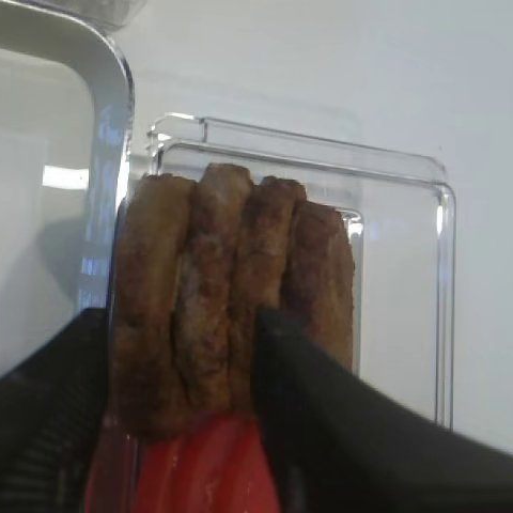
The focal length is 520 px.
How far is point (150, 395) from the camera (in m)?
0.145
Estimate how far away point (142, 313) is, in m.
0.144
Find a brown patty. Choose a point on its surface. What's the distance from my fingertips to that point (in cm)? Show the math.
Where the fingertips would meet: at (182, 347), depth ≈ 12.2 cm
Brown patty: at (268, 213), depth ≈ 16.7 cm
Forward = object depth - fingertip depth = 16.7 - 12.2 = 4.5 cm
Right of the fingertips ≈ 2.7 cm
Down from the fingertips ≈ -3.4 cm
Distance = √(forward² + right² + down²) = √(4.5² + 2.7² + (-3.4)²) = 6.3 cm
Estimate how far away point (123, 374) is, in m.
0.144
